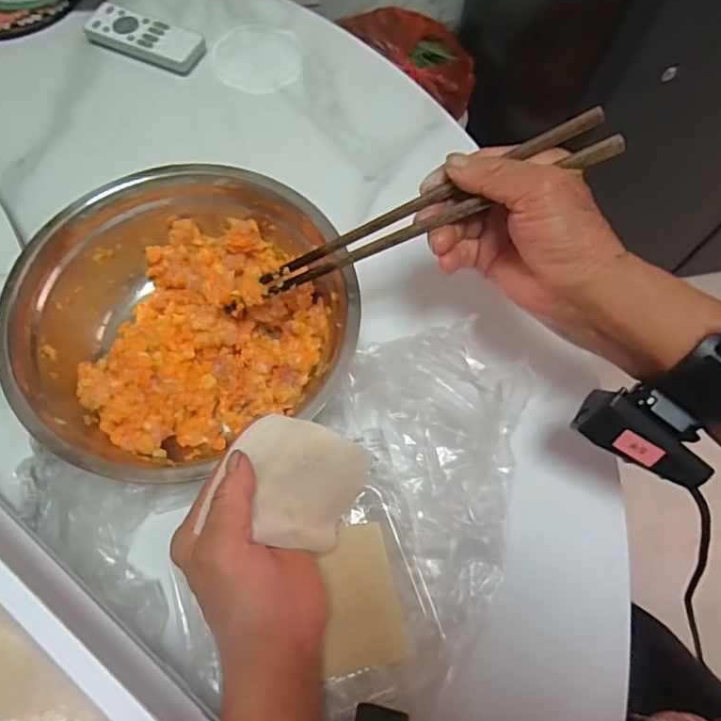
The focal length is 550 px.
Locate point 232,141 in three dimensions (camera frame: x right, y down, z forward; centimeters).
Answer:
(-11.8, -19.6, 50.8)

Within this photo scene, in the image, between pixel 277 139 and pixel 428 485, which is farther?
pixel 277 139

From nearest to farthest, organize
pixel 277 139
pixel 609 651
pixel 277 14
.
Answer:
pixel 609 651 < pixel 277 139 < pixel 277 14

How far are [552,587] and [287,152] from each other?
1.366 feet

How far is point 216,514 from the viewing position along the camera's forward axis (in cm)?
26.9

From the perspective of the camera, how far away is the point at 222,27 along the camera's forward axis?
0.57 metres

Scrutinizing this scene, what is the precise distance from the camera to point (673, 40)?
815 mm

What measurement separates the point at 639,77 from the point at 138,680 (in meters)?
0.97

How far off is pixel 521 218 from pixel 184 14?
475mm

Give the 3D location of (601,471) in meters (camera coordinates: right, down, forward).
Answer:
(0.170, 0.080, 0.394)

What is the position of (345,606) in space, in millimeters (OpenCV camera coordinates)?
(-10, 157, 336)

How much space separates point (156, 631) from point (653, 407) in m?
0.32

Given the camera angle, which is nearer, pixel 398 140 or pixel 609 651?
pixel 609 651

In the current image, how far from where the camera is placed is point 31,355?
35.4cm

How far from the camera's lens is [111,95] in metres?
0.53

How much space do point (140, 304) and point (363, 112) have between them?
27.7 centimetres

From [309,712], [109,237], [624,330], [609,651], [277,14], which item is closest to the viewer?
[309,712]

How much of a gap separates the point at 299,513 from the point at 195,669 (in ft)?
0.38

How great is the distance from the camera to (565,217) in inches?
11.49

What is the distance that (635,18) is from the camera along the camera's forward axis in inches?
32.24

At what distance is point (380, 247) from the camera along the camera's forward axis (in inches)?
13.59

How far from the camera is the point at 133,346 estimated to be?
0.37 metres
